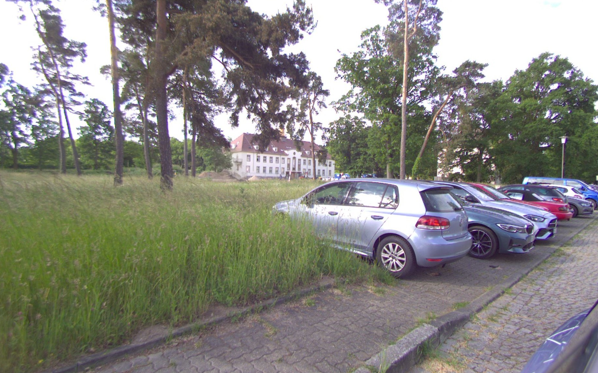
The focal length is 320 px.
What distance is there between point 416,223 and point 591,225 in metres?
11.7

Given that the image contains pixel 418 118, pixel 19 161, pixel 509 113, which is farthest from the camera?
pixel 19 161

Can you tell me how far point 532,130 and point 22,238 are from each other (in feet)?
251

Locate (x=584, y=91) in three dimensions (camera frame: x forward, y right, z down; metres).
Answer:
(61.31, 54.63, -17.58)

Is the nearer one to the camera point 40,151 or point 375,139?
point 375,139

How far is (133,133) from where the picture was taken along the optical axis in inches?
2058

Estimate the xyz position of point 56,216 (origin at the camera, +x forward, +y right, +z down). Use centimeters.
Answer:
(290, -218, 26)

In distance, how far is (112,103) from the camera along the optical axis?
66.7ft

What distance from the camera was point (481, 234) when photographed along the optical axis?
256 inches

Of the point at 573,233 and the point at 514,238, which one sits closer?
the point at 514,238

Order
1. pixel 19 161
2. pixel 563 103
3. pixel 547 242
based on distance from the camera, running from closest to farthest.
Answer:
pixel 547 242, pixel 563 103, pixel 19 161

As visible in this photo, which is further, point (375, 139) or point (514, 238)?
point (375, 139)

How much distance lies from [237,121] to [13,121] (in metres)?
95.2

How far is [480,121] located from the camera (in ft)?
194

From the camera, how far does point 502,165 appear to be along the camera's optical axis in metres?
71.1

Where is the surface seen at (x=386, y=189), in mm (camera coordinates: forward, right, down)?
(5446, 1476, 52)

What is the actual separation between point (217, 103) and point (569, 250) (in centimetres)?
886

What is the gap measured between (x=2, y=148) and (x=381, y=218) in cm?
9632

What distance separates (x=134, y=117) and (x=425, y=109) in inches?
1972

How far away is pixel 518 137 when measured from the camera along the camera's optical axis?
63.7 meters

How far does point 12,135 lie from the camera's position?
77.8 metres

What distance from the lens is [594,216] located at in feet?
50.6

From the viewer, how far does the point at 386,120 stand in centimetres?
5434
